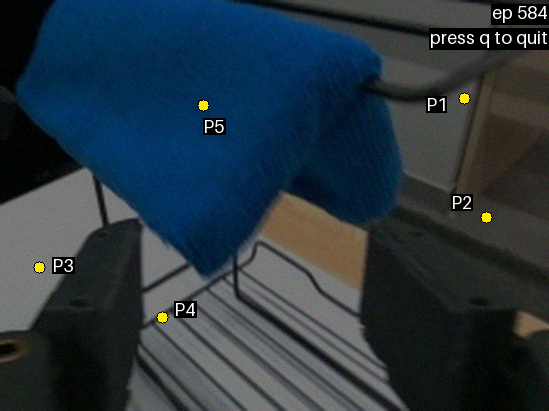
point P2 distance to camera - 158.6 centimetres
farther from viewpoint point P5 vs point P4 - point P4
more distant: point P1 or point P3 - point P1
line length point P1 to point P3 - 122.0 centimetres
